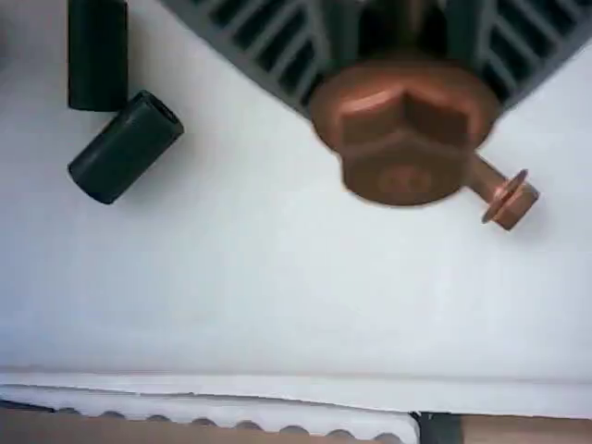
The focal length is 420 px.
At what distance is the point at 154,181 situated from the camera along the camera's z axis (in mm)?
261

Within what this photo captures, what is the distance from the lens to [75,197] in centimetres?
25.8
